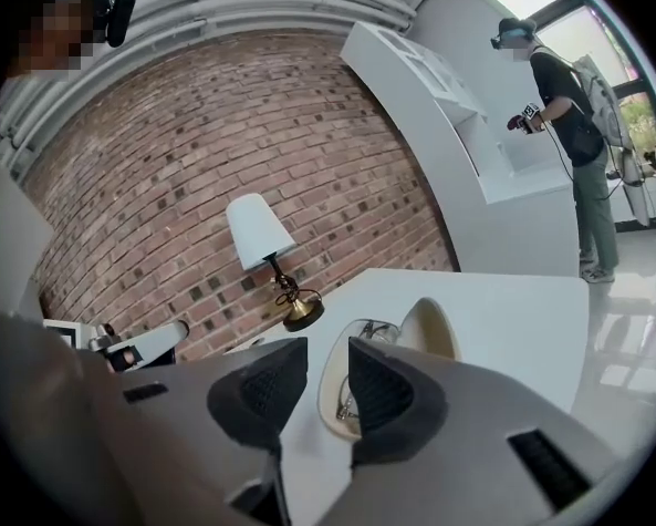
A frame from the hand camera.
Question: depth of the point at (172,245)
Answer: 44.8cm

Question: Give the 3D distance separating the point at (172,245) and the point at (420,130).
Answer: 111.3cm

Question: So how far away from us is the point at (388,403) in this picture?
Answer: 6.8cm

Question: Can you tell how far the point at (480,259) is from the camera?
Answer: 65.0cm

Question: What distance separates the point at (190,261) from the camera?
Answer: 47.1cm

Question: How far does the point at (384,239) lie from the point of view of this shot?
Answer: 69.4cm

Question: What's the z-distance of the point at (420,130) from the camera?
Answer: 58.0cm

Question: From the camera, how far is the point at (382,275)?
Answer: 50.6cm

